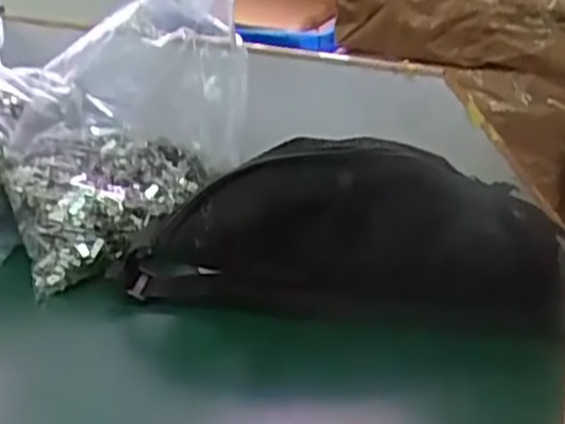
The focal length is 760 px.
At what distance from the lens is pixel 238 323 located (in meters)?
0.523

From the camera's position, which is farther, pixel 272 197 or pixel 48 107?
pixel 48 107

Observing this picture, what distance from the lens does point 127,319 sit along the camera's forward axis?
525 mm

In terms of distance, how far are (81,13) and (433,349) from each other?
16.77 inches

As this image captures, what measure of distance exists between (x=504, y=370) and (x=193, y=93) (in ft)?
1.149

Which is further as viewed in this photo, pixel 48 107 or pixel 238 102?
pixel 238 102

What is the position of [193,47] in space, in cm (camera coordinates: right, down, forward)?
(-7.5, -13.9, 64.3)

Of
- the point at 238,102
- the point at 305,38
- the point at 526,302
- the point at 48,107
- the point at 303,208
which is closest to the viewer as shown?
the point at 303,208

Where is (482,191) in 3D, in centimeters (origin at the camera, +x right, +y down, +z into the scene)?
(13.9, -1.4, 52.2)

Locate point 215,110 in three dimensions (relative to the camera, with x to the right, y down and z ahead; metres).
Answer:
(-0.062, -0.094, 0.702)

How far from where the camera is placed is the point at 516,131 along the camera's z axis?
119.8 cm

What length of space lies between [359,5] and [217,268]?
34.79 inches

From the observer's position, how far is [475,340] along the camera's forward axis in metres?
0.544

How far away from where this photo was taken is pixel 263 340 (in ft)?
1.712

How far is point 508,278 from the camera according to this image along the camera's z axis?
0.538m

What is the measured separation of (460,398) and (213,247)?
22.4 cm

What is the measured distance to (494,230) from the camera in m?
0.530

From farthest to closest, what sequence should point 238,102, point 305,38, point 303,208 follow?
point 305,38, point 238,102, point 303,208

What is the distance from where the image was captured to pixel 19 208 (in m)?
0.562

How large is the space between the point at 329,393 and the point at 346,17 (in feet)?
2.853

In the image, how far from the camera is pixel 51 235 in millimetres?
542

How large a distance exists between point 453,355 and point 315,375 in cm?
10.2

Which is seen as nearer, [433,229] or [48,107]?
[433,229]
